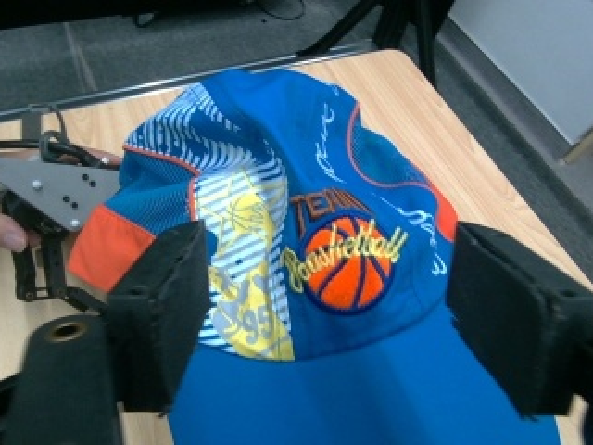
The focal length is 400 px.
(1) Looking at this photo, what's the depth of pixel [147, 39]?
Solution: 57 inches.
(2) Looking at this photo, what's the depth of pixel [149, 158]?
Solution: 7 inches.
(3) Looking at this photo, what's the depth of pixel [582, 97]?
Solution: 50 inches.
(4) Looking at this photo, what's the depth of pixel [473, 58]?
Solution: 62 inches.
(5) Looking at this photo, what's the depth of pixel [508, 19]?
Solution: 55 inches.
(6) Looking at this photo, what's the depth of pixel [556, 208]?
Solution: 52 inches.
